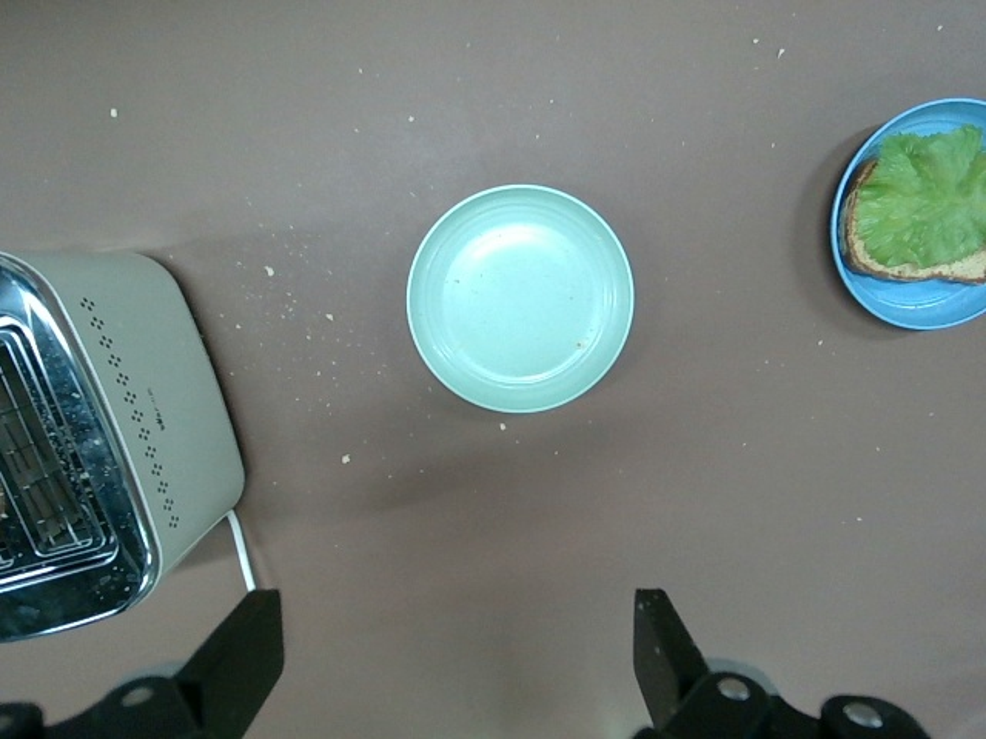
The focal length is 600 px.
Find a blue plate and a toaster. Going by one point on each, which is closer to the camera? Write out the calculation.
Blue plate: at (521, 280), depth ~ 53.4 cm
Toaster: at (120, 465), depth ~ 37.6 cm
Compare the depths: 37.6 < 53.4
Closer: toaster
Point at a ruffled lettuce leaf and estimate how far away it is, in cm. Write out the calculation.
Location: (922, 199)
Edges: (920, 136), (920, 267)
Size in pixels = 267 - 136 = 131 px
True size ~ 11.1 cm
Distance = focal length * true size / size in pixels = 600 * 11.1 / 131 = 50.8 cm
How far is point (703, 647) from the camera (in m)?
0.62
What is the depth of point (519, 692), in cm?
62.4
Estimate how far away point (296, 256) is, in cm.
52.5
